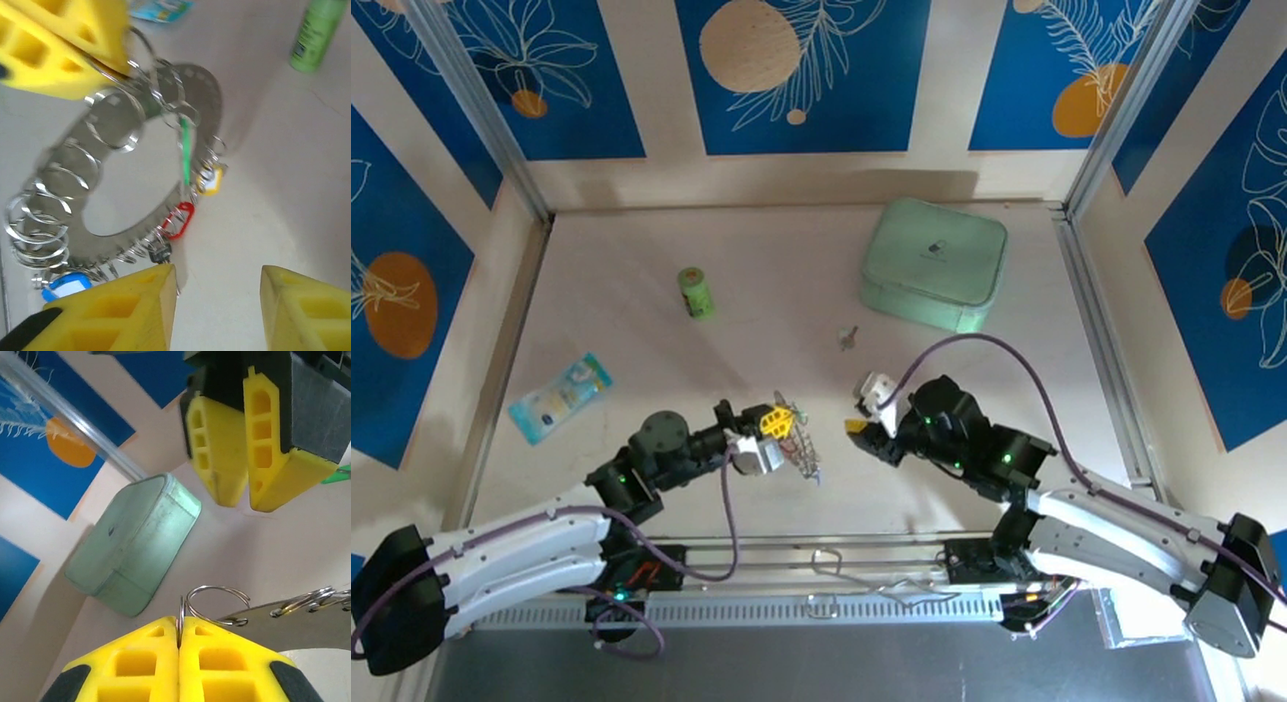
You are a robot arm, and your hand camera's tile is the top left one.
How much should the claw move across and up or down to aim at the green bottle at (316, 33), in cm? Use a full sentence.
The alignment correction needed for the green bottle at (316, 33) in the gripper's frame is 13.4 centimetres to the right and 7.1 centimetres up.
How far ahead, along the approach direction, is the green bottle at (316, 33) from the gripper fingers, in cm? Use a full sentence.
Depth-wise, along the approach, the green bottle at (316, 33) lies in front of the fingers by 37.0 centimetres.
